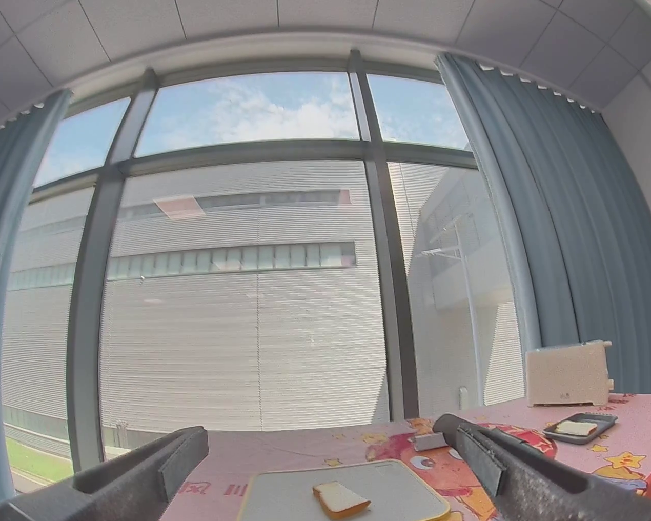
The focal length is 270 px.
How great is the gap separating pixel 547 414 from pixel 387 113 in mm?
1640

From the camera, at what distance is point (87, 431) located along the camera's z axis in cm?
80.3

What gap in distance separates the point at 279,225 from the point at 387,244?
19.65 inches

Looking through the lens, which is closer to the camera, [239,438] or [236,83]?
[239,438]

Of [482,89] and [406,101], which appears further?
[406,101]

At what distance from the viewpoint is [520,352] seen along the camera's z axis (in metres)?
1.076

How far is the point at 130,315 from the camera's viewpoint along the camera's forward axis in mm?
1082

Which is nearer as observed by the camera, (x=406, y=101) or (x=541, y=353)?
(x=541, y=353)

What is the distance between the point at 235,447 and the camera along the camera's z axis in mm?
489

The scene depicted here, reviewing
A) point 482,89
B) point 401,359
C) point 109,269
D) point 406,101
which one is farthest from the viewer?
point 406,101

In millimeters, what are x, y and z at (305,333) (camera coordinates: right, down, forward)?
(-83, 303, 1098)

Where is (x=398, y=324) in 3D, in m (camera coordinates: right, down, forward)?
(0.288, 0.250, 1.023)

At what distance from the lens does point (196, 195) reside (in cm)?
129.8

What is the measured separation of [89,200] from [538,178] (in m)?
2.464

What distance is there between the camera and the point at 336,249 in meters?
1.227

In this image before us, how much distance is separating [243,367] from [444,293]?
0.942m

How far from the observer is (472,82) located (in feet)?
4.568

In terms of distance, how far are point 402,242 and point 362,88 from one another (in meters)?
0.987

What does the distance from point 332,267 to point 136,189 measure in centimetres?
117.4

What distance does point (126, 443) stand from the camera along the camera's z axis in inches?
34.51

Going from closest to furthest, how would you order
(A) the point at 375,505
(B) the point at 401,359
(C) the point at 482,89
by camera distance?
(A) the point at 375,505
(B) the point at 401,359
(C) the point at 482,89

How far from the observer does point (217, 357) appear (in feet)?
3.423

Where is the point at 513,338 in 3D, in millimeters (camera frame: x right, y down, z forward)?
(911, 346, 1100)
